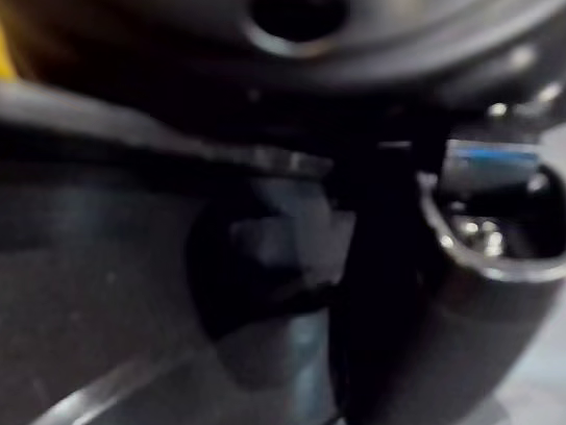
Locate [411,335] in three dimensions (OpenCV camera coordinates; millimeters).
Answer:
(22, 21, 52)

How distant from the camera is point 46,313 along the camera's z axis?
0.049 m

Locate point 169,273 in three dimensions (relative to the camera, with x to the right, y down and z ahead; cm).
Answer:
(-2.2, 1.2, 6.2)

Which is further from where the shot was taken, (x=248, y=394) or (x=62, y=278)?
(x=248, y=394)

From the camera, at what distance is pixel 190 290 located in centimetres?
6.6

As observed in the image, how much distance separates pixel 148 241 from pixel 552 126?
0.328 feet

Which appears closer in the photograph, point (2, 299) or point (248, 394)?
point (2, 299)

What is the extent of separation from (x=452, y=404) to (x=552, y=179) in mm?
48

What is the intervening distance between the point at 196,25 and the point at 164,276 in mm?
45

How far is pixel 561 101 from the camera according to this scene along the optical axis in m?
0.077

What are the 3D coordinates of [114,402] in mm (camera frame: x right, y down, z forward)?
(-30, 34, 56)

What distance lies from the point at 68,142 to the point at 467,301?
65 mm

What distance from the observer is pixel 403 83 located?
2.10 inches

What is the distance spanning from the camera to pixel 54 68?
0.186 feet

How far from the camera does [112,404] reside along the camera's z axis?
0.055 m

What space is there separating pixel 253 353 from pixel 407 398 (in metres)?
0.034

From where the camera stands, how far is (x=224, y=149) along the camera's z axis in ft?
0.206

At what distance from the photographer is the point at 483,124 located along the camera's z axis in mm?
47

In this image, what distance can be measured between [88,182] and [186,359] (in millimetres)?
46

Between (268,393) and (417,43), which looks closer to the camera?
(417,43)

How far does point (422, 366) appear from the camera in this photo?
56 mm
